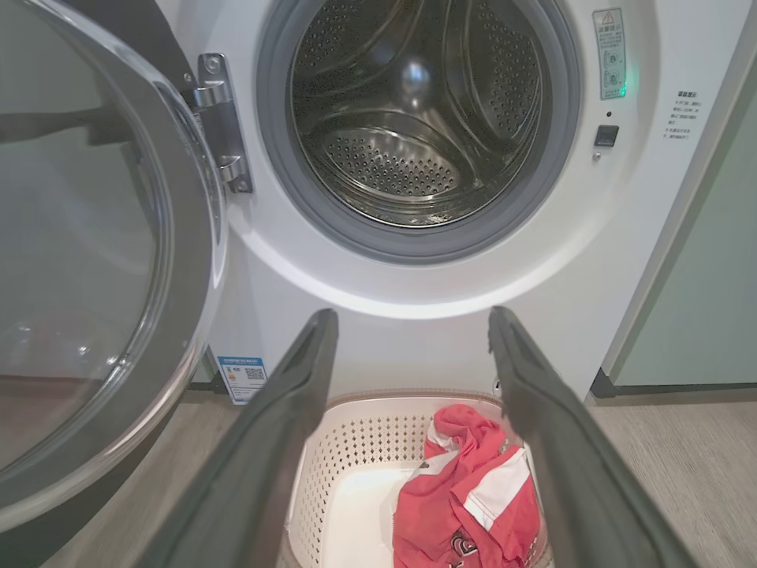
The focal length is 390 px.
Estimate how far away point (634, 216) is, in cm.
45.8
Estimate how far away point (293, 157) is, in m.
0.430
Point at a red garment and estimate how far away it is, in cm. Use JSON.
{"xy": [466, 515], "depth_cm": 43.5}
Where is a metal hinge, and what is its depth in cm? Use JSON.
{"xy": [214, 105], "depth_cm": 38.3}
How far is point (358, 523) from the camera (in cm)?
53.9
